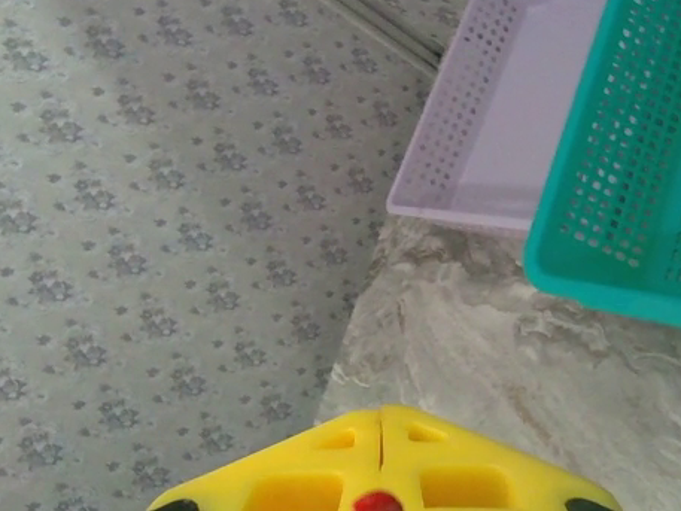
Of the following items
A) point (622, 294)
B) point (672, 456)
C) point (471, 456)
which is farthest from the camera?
point (672, 456)

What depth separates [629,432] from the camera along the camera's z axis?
41.7cm

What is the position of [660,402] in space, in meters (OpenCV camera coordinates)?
(0.227, 0.105, 0.405)

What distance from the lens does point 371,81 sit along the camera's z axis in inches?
34.69

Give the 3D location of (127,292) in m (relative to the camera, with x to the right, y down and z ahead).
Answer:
(-0.258, 0.044, 0.726)

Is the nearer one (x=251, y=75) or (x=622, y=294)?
(x=622, y=294)

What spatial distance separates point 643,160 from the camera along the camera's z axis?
442mm

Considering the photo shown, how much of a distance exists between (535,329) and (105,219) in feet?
1.67

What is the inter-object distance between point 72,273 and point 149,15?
0.33 metres

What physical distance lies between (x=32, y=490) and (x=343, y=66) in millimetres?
670

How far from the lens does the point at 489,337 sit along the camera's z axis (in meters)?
0.57

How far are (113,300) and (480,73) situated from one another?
52.5 centimetres

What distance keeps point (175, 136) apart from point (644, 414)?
1.988 feet

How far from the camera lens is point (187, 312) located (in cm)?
76.1

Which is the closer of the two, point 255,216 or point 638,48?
point 638,48

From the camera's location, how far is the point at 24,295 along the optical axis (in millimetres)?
675

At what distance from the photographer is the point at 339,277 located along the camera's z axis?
0.86 m

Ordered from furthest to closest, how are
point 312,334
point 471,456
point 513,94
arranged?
point 312,334 → point 513,94 → point 471,456

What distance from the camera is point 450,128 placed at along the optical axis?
689mm

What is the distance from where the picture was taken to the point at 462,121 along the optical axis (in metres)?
0.69

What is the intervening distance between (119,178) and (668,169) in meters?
0.60

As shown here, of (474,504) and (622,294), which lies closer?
(474,504)

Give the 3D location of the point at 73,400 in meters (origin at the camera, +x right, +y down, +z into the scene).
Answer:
(-0.309, 0.167, 0.703)
